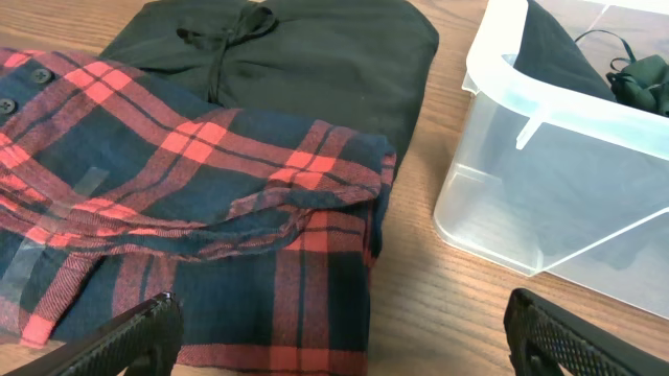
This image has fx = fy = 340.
Question: How far to the side of the end effector does the plaid cloth near (228, 217) lie, in mm? Number only. Count right as positive.
Answer: -60

Question: The gripper needs to line up with the container near (554, 200); what side-to-side move does that take, in mm? Number only. Positive means right.
Answer: 104

Question: What's the hand-relative offset to the garment near (324, 59), in mm? Number only. Positive means right and up and forward.
Answer: [-9, 46, 219]

Question: How much does the wrist need to advance for the fingertips to be even with the container near (554, 200), in mm? Number only.
Answer: 70

Question: How far in the gripper's pointing direction does the plaid cloth near (228, 217) lie beyond the fingertips, in mm? Number only.
Answer: 92

